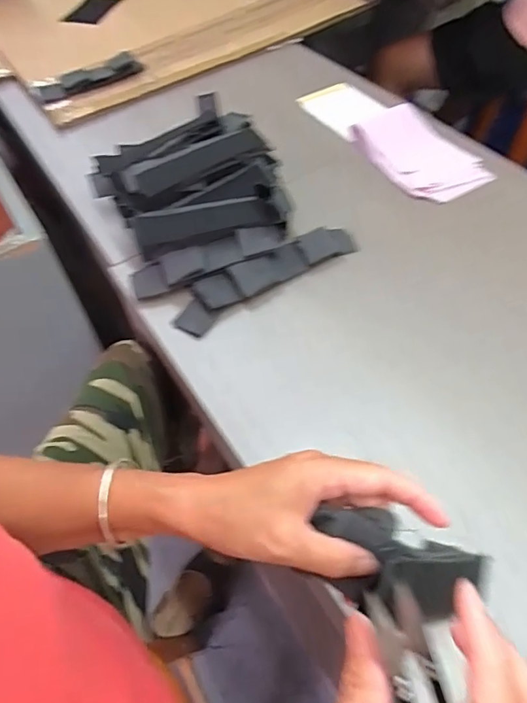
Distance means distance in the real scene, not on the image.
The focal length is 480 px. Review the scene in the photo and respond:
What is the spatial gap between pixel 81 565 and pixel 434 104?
1498 mm

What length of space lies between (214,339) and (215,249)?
0.117m

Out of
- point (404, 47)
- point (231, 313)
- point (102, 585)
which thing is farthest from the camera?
point (404, 47)

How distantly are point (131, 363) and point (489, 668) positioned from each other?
1.710ft

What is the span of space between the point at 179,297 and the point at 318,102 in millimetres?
494

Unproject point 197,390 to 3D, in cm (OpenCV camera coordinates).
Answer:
(-7.8, 4.3, 54.7)

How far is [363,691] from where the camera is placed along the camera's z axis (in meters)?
0.208

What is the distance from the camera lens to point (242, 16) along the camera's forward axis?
40.80 inches

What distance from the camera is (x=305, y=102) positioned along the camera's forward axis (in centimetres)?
84.5

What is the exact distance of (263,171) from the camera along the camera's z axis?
648 millimetres

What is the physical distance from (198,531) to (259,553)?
1.43 inches

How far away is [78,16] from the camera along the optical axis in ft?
3.504

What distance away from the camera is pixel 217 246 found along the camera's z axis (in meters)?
0.599

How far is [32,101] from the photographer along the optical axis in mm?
871

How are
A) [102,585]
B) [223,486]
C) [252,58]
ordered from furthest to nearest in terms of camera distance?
[252,58] → [102,585] → [223,486]

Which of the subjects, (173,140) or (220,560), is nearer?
(173,140)

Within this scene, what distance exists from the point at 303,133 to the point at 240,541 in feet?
2.260

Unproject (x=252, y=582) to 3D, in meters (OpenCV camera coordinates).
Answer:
(-0.028, 0.495, 1.073)

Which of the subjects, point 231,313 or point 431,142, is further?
point 431,142

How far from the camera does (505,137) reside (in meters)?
1.269

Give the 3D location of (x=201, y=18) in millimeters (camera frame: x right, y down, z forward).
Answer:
(-146, -766, 1039)

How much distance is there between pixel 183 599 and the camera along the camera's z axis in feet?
3.508
